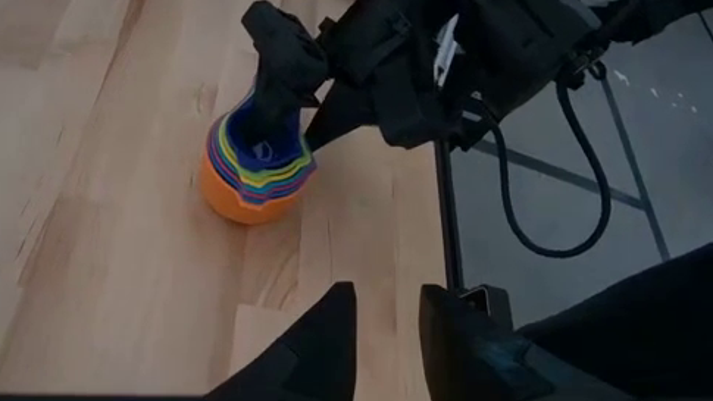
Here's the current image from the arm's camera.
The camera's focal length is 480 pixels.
> The surface at (78, 340) closer than the surface at (709, 188)?
yep
> What's the depth of the surface at (34, 99) in this frame? A rough figure will do.
37cm
> If I'm looking through this camera, how far away is the surface at (93, 179)? A rough figure will do.
36cm
> Looking at this photo, what's the depth of the surface at (55, 235)? A rough figure will do.
33cm
